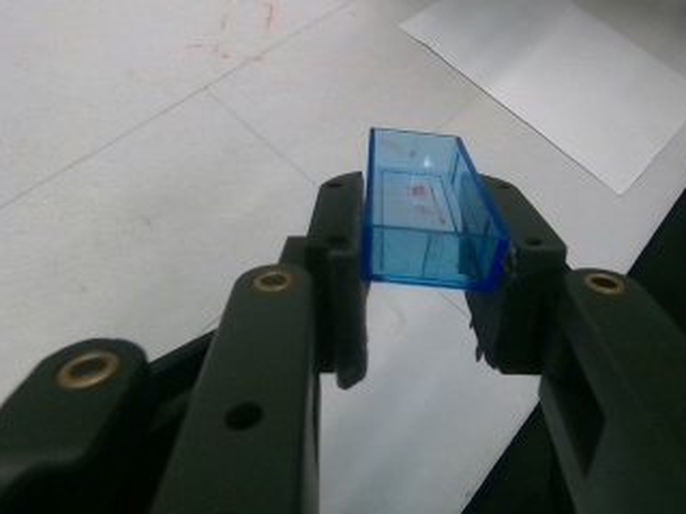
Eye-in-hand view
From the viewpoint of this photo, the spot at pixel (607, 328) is 7 centimetres away.
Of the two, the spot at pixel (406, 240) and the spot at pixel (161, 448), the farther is the spot at pixel (406, 240).
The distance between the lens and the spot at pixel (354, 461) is 16 centimetres.
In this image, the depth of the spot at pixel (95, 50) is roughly 23 centimetres.
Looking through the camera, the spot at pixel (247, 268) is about 19 centimetres away.
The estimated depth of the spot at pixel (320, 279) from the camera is 9 centimetres.
